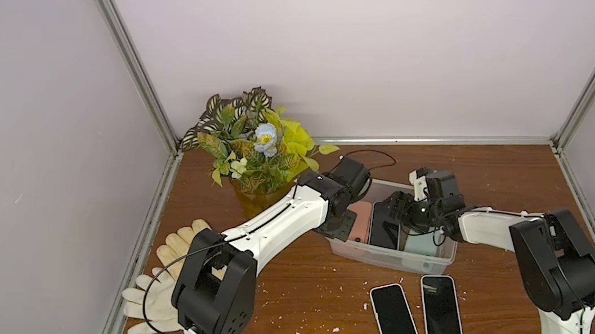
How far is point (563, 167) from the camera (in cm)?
123.6
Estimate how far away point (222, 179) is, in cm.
86.0
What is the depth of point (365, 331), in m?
0.881
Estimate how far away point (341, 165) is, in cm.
76.1
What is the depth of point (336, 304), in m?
0.917
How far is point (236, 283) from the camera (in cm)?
49.3
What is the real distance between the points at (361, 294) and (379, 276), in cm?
6.3
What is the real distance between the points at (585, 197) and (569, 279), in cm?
72.1
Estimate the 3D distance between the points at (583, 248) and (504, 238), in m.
0.110
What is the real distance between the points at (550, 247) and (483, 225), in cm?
12.9
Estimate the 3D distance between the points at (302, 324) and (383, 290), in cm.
19.5
